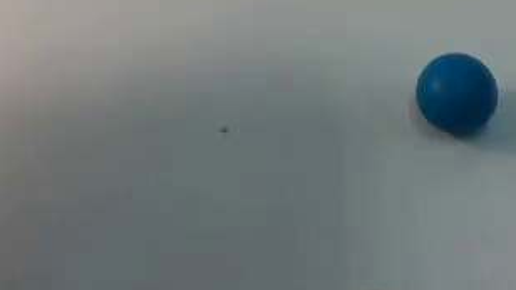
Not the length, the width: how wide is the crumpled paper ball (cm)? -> I can't see the crumpled paper ball here.
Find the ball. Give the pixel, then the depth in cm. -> (458,93), 53 centimetres
